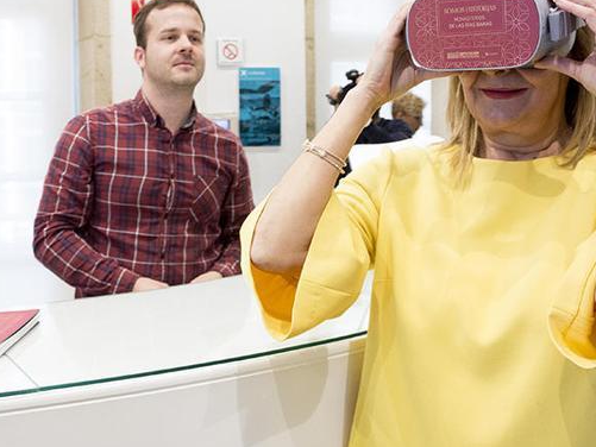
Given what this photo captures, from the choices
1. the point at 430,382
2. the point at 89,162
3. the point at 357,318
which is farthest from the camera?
the point at 89,162

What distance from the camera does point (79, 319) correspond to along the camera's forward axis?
162 centimetres

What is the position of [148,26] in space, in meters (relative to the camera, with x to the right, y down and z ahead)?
(-0.45, -0.60, 2.57)

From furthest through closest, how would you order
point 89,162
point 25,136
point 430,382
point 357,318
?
point 25,136 → point 89,162 → point 357,318 → point 430,382

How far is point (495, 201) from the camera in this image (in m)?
1.18

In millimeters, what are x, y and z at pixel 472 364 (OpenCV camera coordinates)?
(227, 184, 1138)

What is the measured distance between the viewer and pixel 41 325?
61.3 inches

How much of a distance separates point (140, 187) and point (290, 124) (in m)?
2.55

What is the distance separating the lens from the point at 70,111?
4874 millimetres

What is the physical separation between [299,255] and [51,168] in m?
1.48

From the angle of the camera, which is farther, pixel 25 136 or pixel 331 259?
pixel 25 136

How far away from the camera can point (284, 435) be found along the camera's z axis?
135 centimetres

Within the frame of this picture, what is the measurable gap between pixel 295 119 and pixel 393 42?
151 inches

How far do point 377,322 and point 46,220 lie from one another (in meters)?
1.48

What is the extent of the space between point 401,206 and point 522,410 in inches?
12.7

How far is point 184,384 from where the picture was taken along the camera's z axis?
4.12 ft

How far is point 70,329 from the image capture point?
4.99 ft

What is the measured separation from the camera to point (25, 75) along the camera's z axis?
4785 mm

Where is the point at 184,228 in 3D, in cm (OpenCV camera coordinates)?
(-34, 2, 260)

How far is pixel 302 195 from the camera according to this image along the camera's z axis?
1.18 m

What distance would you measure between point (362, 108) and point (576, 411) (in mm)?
494

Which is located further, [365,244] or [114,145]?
[114,145]

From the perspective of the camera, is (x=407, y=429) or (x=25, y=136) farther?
(x=25, y=136)
